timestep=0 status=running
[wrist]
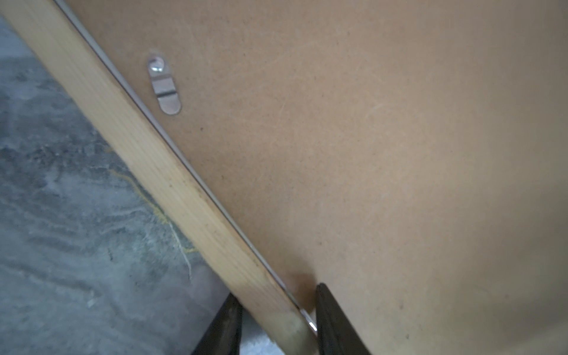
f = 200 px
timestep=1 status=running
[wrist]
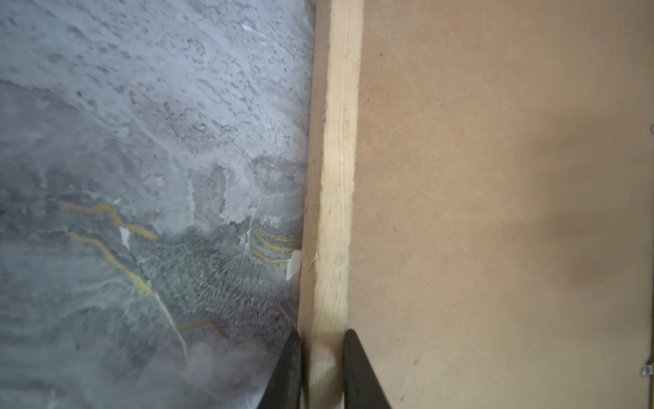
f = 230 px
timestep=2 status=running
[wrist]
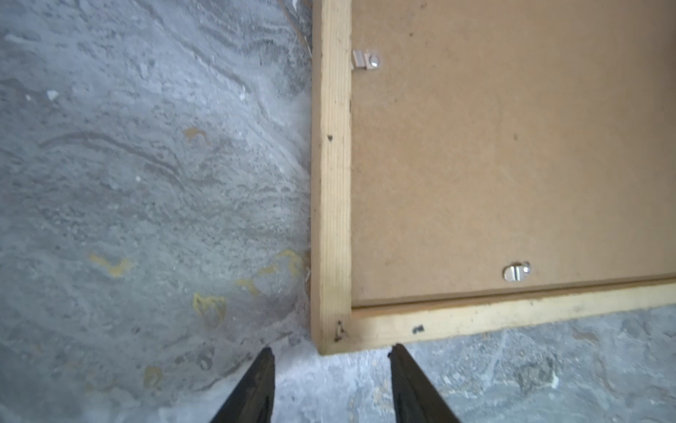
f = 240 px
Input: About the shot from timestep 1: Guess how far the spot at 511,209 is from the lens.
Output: roughly 0.134 metres
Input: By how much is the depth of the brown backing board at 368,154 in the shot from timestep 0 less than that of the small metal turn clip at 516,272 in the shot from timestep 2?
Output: 0.040 metres
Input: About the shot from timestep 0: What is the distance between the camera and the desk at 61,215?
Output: roughly 0.081 metres
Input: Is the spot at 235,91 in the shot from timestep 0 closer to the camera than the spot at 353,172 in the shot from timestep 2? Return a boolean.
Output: true
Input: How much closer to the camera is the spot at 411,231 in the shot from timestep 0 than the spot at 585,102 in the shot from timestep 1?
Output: 0.045 metres
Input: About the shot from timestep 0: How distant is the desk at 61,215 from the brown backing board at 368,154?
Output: roughly 0.142 metres
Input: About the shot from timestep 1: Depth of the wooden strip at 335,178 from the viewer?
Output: roughly 0.088 metres
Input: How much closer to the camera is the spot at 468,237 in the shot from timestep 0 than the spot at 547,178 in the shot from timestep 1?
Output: 0.020 metres
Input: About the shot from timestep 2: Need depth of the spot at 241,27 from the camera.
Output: roughly 0.118 metres
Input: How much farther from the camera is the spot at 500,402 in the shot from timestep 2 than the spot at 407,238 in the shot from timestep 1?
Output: 0.046 metres
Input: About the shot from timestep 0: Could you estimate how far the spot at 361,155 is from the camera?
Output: roughly 0.106 metres
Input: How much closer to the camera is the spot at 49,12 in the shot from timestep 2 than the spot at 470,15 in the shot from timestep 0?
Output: 0.031 metres
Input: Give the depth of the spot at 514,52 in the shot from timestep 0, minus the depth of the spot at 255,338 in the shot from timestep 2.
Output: 0.024 metres
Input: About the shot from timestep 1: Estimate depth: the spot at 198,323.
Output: roughly 0.087 metres
